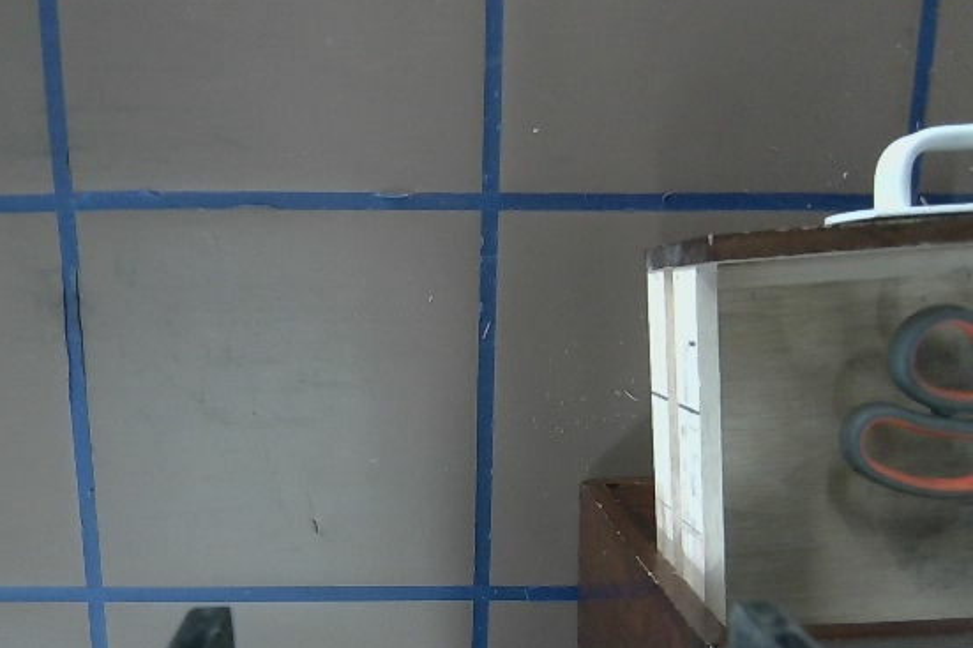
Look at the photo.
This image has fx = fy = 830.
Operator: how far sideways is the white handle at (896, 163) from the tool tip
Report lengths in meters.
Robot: right: 0.167
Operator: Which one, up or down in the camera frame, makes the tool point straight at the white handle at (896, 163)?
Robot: up
